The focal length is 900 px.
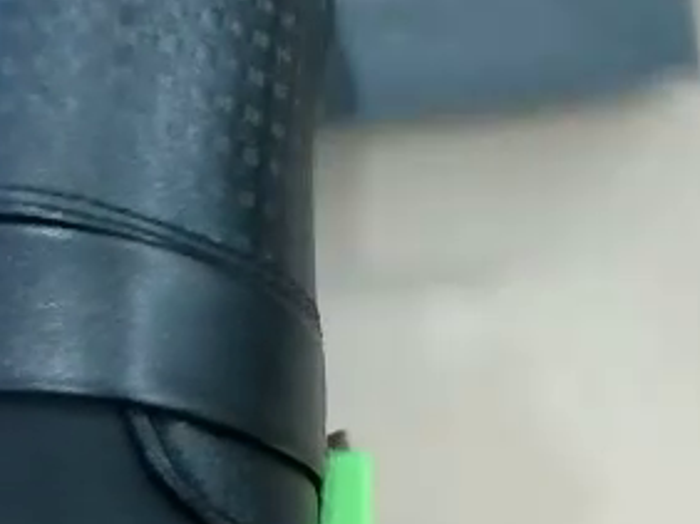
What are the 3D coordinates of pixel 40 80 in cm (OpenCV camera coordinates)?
(-3.9, -2.3, 10.9)

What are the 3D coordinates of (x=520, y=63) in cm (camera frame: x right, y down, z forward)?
(6.6, -7.6, 33.9)

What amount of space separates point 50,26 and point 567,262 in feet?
1.036

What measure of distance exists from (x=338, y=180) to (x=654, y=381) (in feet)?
0.552

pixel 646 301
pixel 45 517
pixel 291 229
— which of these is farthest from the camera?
pixel 646 301

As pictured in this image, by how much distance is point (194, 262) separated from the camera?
0.113m

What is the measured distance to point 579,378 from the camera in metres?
0.389

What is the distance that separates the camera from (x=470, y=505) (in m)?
0.387

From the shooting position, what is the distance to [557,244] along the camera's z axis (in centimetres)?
39.6

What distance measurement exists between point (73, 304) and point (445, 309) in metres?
0.303

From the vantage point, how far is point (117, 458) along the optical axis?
0.333ft

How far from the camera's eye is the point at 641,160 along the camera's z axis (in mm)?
396

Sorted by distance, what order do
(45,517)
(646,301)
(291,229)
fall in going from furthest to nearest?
(646,301), (291,229), (45,517)

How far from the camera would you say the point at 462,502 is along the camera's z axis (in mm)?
388

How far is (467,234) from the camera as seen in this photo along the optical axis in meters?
0.399

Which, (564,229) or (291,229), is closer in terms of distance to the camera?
(291,229)

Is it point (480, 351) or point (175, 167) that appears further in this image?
point (480, 351)

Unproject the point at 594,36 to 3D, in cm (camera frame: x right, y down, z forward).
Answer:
(9.6, -8.8, 33.6)

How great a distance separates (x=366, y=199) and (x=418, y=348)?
0.231 feet

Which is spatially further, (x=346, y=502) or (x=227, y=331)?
(x=346, y=502)

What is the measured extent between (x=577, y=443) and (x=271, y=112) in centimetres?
30.0

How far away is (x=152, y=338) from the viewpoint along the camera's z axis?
10.7cm
